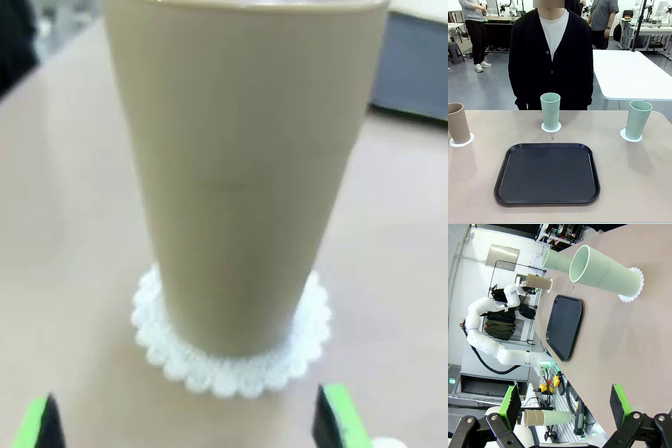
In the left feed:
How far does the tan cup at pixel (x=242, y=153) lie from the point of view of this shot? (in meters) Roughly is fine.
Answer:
0.12 meters.
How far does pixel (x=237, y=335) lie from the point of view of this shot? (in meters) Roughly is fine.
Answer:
0.19 meters.
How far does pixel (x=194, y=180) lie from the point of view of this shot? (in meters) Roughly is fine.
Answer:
0.13 meters.
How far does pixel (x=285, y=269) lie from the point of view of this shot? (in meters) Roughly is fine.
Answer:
0.17 meters.
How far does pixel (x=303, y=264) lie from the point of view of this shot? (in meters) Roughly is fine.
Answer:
0.17 meters.
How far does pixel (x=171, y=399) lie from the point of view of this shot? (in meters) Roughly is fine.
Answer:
0.20 meters.
